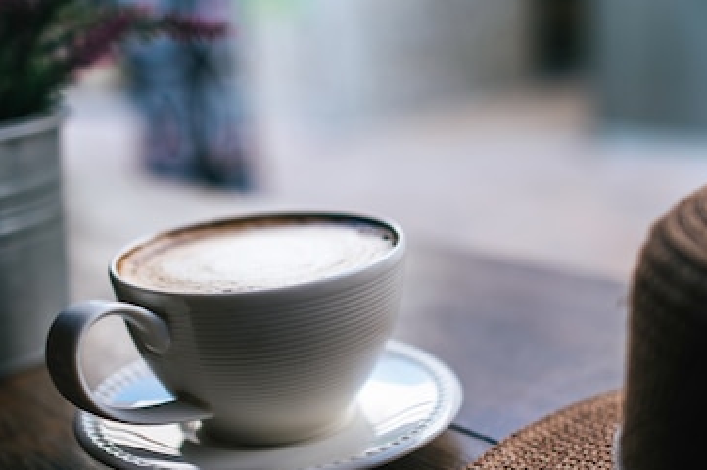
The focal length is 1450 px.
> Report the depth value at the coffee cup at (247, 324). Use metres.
approximately 0.492 m
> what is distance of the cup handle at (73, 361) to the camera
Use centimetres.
approximately 49.2 cm
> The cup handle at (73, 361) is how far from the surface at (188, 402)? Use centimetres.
approximately 5.0 cm
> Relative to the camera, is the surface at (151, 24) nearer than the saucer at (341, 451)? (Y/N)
N
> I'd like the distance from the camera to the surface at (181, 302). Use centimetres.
approximately 49.4 cm
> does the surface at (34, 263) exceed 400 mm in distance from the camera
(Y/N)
Y
